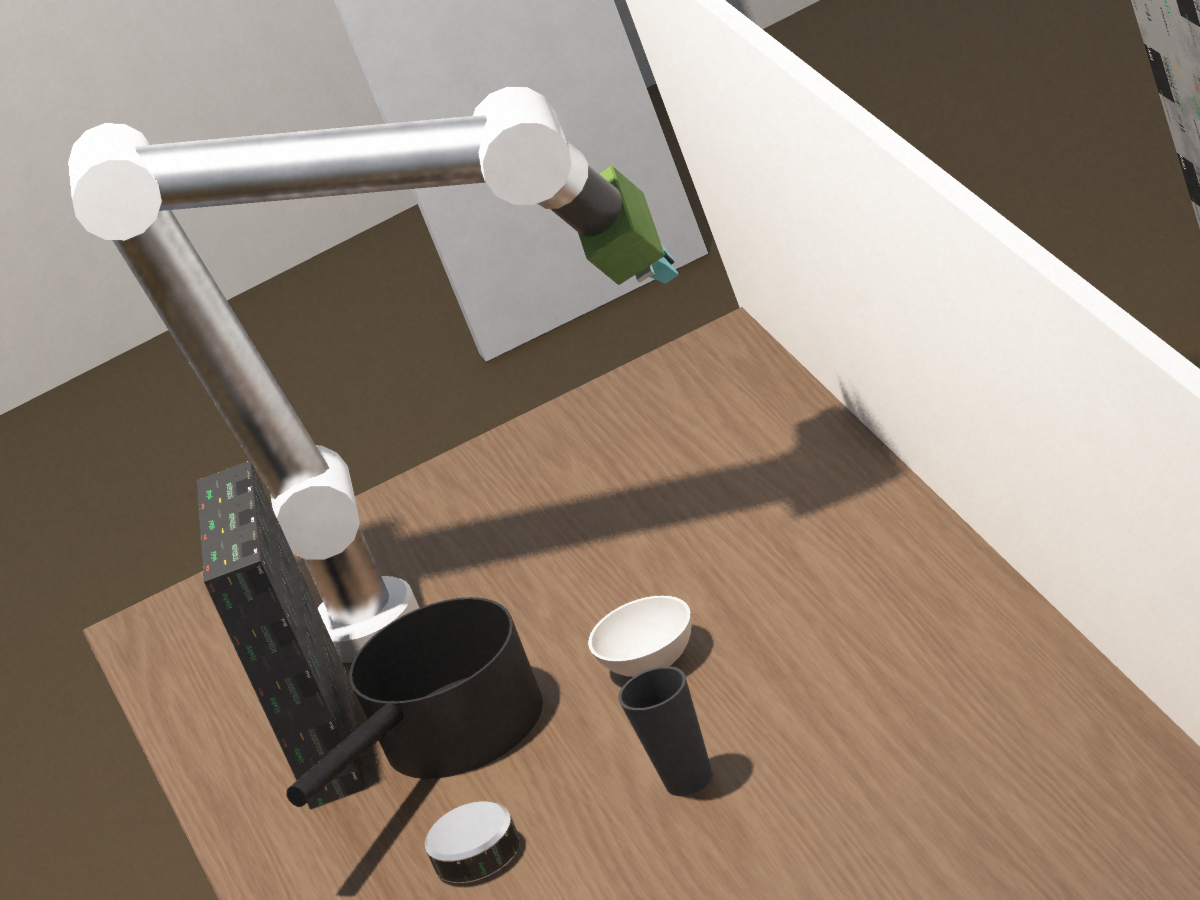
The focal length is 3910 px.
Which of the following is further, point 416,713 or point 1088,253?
point 1088,253

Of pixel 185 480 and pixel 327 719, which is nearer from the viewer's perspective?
pixel 327 719

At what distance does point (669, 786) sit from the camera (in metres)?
3.626

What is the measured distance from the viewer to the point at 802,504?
3995 mm

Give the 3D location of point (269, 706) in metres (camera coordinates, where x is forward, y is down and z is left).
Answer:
(3.762, 0.247, 0.318)

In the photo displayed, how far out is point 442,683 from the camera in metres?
3.922

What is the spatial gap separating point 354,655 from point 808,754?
60.5cm

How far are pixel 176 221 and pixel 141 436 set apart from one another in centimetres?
230.9

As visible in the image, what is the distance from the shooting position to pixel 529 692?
3.808 metres

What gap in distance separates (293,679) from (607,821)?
34.7 centimetres

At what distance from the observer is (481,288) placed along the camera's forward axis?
586.6cm

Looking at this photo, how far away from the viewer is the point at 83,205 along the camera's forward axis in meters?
3.756

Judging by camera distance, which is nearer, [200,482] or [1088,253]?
[200,482]

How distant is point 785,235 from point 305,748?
73.7cm

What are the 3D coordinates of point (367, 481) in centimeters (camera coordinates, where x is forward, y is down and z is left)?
(572.8, 4.6, 34.1)

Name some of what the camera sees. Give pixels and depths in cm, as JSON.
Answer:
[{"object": "can", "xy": [472, 842], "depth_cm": 361.4}, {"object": "bowl", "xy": [642, 635], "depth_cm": 386.6}]

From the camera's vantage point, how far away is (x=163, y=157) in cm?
376.3

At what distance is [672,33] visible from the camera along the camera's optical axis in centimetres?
408.6
